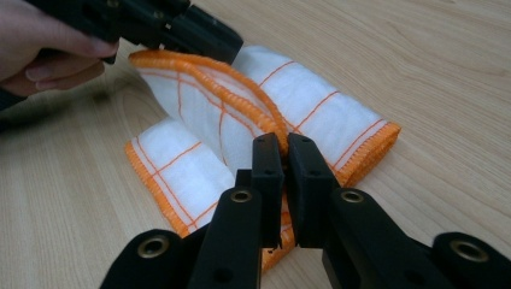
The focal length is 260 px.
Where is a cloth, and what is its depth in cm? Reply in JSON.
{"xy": [228, 104], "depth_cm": 13.1}
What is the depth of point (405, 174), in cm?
15.7
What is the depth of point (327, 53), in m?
0.226
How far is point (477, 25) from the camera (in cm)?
21.5
